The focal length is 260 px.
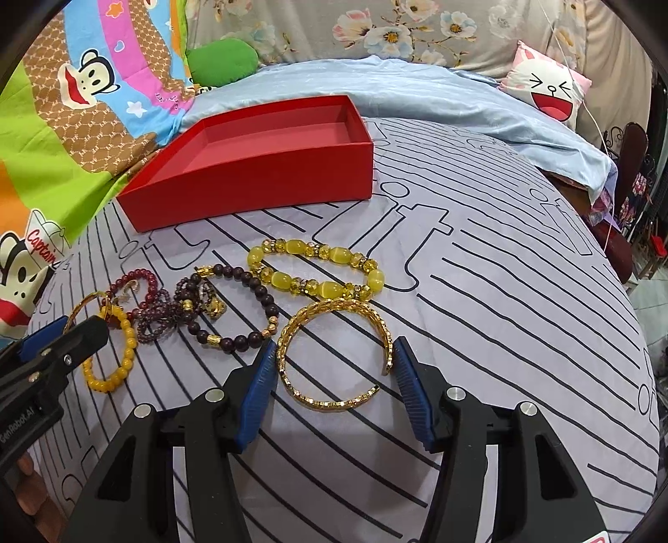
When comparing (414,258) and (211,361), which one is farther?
(414,258)

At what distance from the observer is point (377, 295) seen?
14.9 cm

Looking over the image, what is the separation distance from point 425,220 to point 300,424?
0.541 ft

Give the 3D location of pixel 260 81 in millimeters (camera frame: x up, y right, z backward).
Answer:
(673, -252, -653)

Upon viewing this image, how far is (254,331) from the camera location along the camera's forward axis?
134mm

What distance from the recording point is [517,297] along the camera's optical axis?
0.139m

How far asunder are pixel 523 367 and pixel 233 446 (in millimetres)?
144

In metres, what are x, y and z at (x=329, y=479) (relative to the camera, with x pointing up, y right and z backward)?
(-0.088, -0.003, -0.090)

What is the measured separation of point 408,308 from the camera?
0.467 ft

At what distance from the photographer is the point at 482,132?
0.415 meters

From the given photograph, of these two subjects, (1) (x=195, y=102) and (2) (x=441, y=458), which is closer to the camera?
(2) (x=441, y=458)

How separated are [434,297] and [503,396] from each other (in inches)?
2.80

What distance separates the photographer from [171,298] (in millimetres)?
159

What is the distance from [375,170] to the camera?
0.240m

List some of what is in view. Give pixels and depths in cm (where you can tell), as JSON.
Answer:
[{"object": "red box", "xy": [259, 167], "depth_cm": 17.7}, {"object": "pale yellow bracelet", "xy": [317, 271]}, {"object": "striped grey sheet", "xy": [501, 313], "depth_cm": 13.3}, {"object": "gold cuff", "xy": [334, 359], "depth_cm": 12.8}]

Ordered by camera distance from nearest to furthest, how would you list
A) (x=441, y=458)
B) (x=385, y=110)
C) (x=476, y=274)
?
(x=441, y=458) < (x=476, y=274) < (x=385, y=110)

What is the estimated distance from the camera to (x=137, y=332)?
13.6 cm

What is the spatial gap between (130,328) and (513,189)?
37.0 cm
